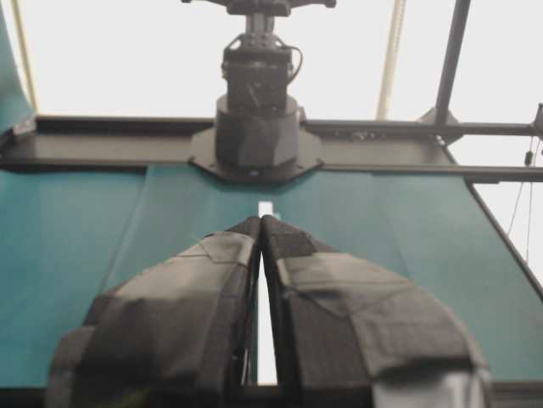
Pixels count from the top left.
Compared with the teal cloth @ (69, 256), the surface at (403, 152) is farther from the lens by 25.9 cm.
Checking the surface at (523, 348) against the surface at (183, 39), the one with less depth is the surface at (523, 348).
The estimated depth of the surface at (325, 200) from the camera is 68.5 cm.
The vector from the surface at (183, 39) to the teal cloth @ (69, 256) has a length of 98.1 cm.
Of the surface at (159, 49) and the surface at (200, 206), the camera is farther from the surface at (159, 49).
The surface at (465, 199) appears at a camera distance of 71.0 cm.
